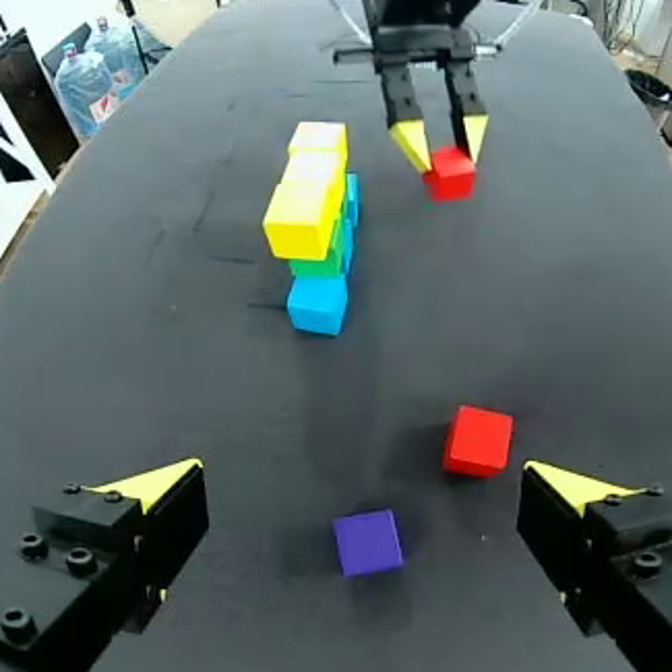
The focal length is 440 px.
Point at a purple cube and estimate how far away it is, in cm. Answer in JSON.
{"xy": [367, 536], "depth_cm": 19.3}
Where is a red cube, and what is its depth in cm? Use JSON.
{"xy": [480, 433], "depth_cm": 21.8}
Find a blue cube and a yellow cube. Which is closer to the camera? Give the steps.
Blue cube: at (315, 304), depth ≈ 26.3 cm
Yellow cube: at (296, 222), depth ≈ 21.9 cm
Comparison: 21.9 < 26.3
Answer: yellow cube
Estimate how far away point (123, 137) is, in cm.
42.7
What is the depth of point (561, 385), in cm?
26.0
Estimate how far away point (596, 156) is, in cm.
38.1
